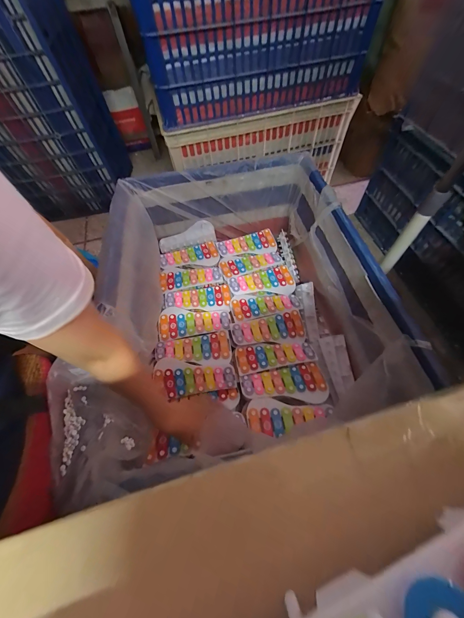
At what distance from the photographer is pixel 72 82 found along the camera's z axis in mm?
1039

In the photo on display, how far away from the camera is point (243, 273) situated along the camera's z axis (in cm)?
87.5

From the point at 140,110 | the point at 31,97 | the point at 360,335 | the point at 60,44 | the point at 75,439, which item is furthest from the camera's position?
the point at 140,110

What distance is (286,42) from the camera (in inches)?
28.88

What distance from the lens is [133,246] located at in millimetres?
666

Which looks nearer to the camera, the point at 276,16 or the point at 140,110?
the point at 276,16

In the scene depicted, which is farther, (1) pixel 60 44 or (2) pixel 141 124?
(2) pixel 141 124

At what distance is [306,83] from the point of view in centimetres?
84.9

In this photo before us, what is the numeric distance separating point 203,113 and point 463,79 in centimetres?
76.3

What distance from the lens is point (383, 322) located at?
506mm

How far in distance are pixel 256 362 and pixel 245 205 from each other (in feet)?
1.849

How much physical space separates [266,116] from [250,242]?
482 mm

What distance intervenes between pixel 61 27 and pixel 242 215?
1.072 m

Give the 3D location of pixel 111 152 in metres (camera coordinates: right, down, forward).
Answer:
(-0.675, -0.883, 1.333)

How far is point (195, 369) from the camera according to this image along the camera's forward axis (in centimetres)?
69.0

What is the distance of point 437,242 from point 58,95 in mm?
1509

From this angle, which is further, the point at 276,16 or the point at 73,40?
the point at 73,40

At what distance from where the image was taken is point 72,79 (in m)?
1.038

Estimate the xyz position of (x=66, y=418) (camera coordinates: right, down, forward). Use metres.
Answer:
(-0.269, 0.177, 0.396)

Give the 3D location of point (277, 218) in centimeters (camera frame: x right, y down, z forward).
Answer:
(18.3, -36.2, 94.9)

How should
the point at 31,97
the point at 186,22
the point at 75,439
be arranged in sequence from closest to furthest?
the point at 75,439, the point at 186,22, the point at 31,97

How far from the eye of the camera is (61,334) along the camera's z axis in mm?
267

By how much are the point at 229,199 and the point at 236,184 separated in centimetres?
5.9
